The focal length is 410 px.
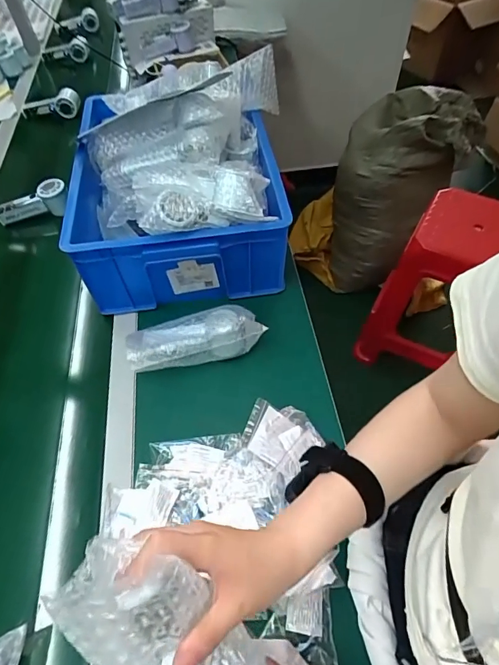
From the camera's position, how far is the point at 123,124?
65.7 cm

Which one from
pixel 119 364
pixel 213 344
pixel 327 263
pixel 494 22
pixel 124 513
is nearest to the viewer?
pixel 124 513

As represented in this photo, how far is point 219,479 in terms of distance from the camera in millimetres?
546

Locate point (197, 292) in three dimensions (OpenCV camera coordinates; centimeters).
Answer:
(-9.1, -7.0, 72.6)

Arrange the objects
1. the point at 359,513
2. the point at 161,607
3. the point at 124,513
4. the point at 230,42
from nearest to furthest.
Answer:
the point at 161,607 → the point at 359,513 → the point at 124,513 → the point at 230,42

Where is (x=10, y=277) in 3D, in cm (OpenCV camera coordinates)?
(-77.6, -17.9, 134.2)

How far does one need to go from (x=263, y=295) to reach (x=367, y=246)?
0.961 meters

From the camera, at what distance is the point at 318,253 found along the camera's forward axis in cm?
170.0

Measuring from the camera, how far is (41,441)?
1527 millimetres

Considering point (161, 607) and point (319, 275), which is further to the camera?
point (319, 275)

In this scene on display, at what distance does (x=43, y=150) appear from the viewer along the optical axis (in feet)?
3.928

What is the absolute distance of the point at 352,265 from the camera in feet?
5.299

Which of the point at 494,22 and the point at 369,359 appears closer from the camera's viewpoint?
the point at 369,359

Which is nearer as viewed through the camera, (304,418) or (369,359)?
(304,418)

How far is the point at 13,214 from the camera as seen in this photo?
86.8 cm

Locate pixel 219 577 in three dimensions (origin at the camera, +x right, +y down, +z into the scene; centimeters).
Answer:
(-1.9, 15.9, 26.8)

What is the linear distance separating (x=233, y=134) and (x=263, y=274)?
262mm

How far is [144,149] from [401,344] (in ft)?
3.149

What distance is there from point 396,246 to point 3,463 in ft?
5.294

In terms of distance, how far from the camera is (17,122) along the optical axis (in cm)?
112.5

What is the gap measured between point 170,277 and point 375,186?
101.8cm

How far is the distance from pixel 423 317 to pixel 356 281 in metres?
0.294

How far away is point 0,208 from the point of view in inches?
33.86
